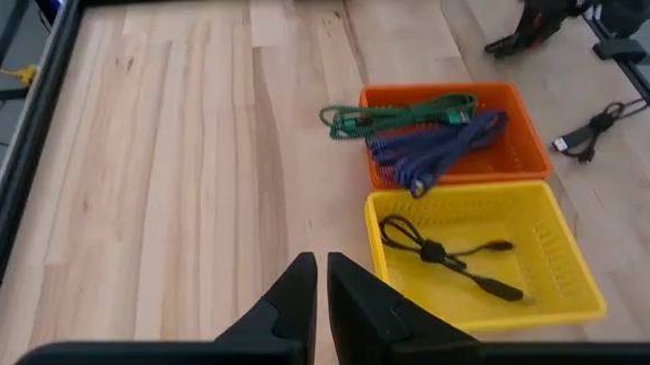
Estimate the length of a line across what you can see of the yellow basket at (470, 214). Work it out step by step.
Actual size: about 15.5 cm
Edges: (375, 265), (578, 249)
Size in the image = sqrt((578 - 375)^2 + (265 - 249)^2) = 204 px
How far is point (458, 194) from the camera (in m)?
0.309
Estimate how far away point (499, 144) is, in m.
0.361
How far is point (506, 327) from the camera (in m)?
0.253
